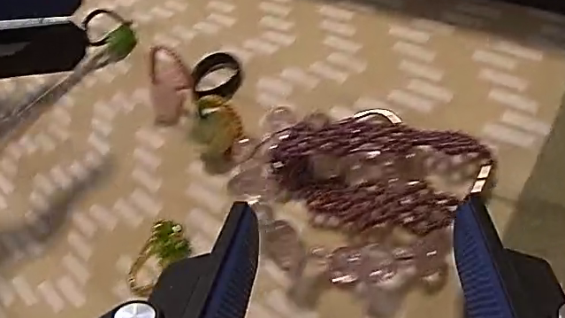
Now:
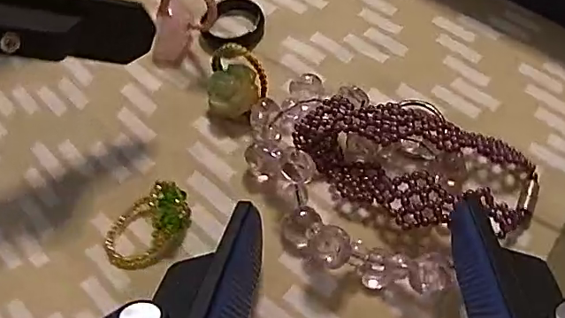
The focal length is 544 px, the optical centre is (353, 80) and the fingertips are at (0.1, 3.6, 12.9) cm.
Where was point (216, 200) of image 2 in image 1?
[210, 229]
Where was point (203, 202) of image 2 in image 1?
[201, 232]
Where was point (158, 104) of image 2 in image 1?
[161, 159]
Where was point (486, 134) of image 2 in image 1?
[442, 128]
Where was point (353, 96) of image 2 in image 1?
[315, 119]
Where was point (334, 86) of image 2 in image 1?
[301, 113]
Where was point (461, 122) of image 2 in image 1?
[415, 121]
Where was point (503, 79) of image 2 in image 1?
[457, 69]
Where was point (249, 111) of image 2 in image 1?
[230, 148]
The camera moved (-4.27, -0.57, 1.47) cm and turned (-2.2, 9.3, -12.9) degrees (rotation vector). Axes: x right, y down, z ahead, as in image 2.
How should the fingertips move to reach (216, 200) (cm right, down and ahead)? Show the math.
Same point in image 1: (210, 229)
Lens distortion: small
With the camera's turn undone = (210, 229) rotated by (2.2, -9.3, 12.9) degrees = (83, 168)
Disparity in x = 83 - 216 = -133 px
Pixels from centre = 83 - 353 = -270 px
Depth = (focal length × move right - pixels from centre × move ahead) / disparity = (544 × (-4.27) - (-270) × 1.47) / (-133) = (-2322.88 - (-396.9)) / (-133) = -1925.98 / (-133) = 14.5 cm
Right of the camera ≈ -3.8 cm
Down from the camera ≈ 3.3 cm
Offset = (right, down, depth) - fingertips = (-3.8, 3.3, 14.5) - (0.1, 3.6, 12.9) = (-3.9, -0.3, 1.6) cm
If I closed now, would that point be between the fingertips? no
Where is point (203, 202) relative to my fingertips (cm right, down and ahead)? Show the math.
Same point in image 1: (201, 232)
Lens distortion: large, but it has little effect on this depth
With the camera's turn undone = (201, 232) rotated by (2.2, -9.3, 12.9) degrees = (73, 169)
Disparity in x = 73 - 203 = -130 px
Pixels from centre = 73 - 353 = -280 px
Depth = (focal length × move right - pixels from centre × move ahead) / disparity = (544 × (-4.27) - (-280) × 1.47) / (-130) = (-2322.88 - (-411.6)) / (-130) = -1911.28 / (-130) = 14.7 cm
Right of the camera ≈ -4.2 cm
Down from the camera ≈ 3.4 cm
Offset = (right, down, depth) - fingertips = (-4.2, 3.4, 14.7) - (0.1, 3.6, 12.9) = (-4.3, -0.2, 1.8) cm
If I closed now, would that point be between the fingertips? no
